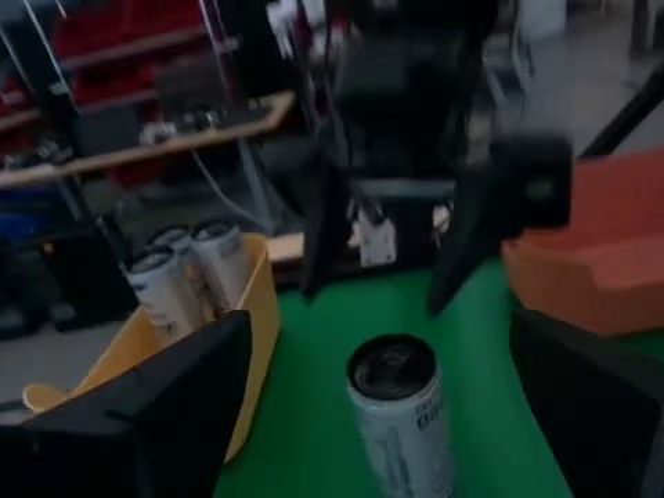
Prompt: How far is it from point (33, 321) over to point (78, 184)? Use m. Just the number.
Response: 0.976

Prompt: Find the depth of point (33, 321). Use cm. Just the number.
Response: 248.1

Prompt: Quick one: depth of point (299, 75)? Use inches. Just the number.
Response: 126.6

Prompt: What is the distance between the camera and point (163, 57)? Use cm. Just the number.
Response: 325.2

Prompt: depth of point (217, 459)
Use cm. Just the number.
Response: 8.6

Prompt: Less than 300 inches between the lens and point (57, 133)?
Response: Yep.

